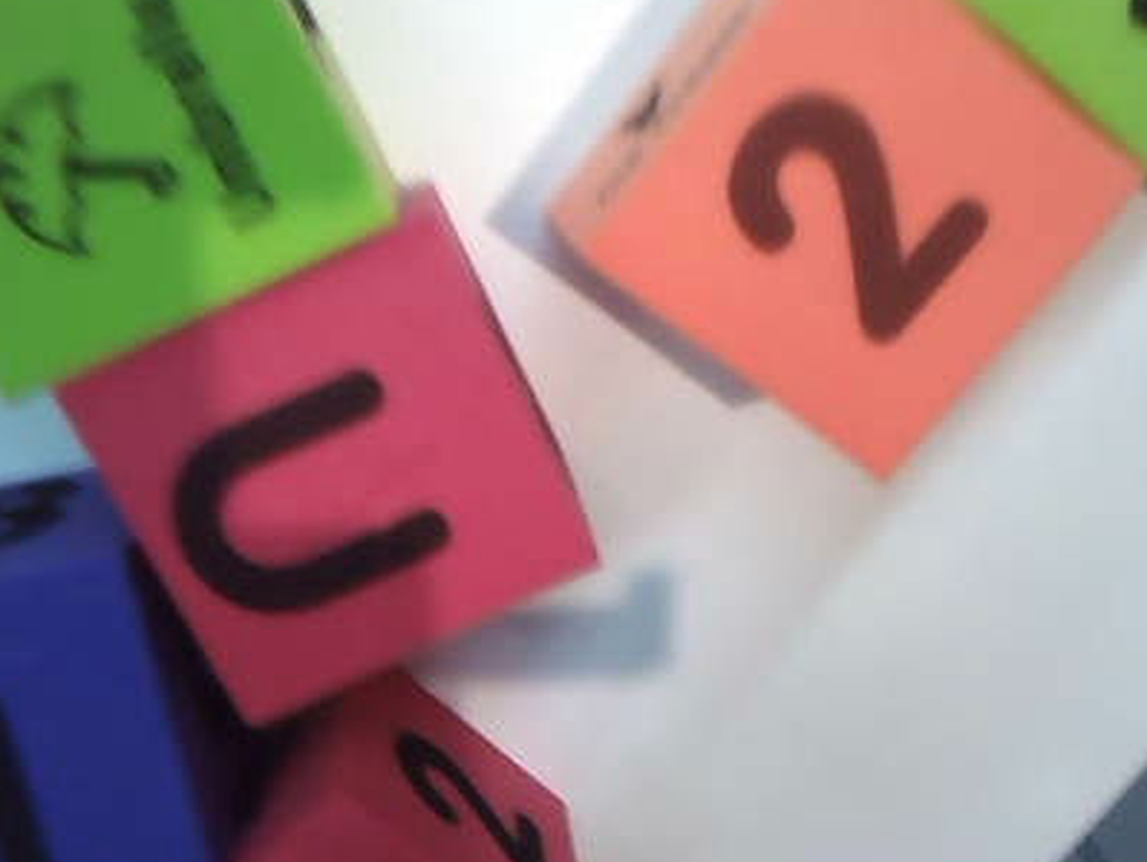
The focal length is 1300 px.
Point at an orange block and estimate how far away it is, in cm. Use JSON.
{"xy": [845, 191], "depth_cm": 15.6}
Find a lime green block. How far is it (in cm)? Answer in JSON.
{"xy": [82, 90], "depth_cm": 14.7}
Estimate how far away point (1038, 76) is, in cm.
15.5
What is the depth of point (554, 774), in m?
0.230
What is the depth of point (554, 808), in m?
0.225
